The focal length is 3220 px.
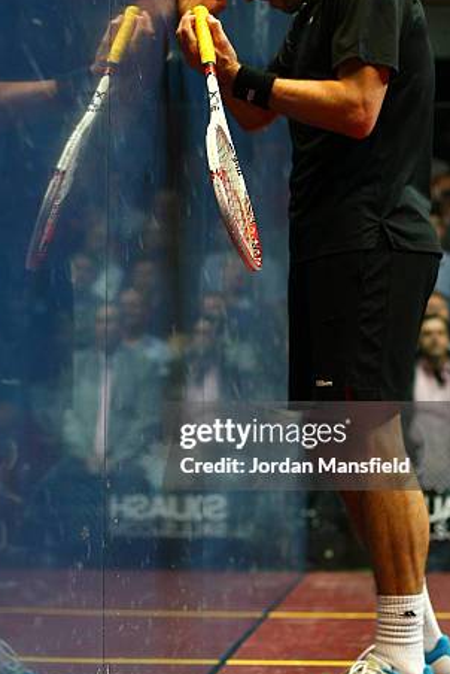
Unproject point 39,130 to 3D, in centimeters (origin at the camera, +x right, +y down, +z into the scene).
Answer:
(-21, -23, 358)

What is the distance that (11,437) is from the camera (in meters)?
3.46

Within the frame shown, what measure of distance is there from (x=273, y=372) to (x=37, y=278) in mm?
4612

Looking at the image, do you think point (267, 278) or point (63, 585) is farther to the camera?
point (267, 278)

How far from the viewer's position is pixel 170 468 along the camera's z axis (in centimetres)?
496

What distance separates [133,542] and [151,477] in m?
0.21

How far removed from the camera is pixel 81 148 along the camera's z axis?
3.90 m

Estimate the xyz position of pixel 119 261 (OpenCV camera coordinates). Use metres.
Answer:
(-0.14, -0.10, 4.37)

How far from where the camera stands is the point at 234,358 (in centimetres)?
725

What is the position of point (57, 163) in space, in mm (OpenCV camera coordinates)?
(-193, -200, 3711)

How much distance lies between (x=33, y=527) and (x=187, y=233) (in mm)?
2079

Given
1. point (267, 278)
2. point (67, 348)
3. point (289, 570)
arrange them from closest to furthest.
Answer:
1. point (67, 348)
2. point (267, 278)
3. point (289, 570)

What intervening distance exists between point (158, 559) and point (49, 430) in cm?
152

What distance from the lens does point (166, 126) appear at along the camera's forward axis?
204 inches

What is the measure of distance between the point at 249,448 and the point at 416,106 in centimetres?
76

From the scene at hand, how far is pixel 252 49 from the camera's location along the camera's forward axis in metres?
7.81

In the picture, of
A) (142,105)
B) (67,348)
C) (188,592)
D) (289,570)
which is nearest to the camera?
(67,348)

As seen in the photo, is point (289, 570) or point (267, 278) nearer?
point (267, 278)

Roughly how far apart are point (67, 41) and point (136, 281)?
0.92 m

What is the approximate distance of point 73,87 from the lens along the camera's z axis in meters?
3.84

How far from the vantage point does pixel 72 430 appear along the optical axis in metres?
3.88

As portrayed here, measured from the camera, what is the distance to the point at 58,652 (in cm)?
377

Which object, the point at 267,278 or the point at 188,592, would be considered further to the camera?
the point at 267,278
